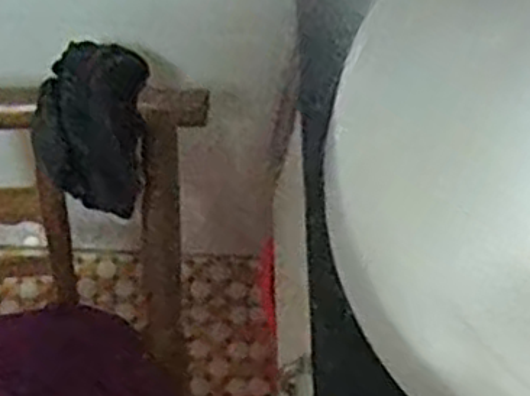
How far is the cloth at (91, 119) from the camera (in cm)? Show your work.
Opposite edges: (100, 42), (89, 210)
Real size ≈ 15.8 cm
Apparent size = √((100 − 89)² + (210 − 42)²) = 168 px
Focal length ≈ 910 px
Depth = focal length × real size ÷ apparent size = 910 × 15.8 ÷ 168 = 85.6 cm
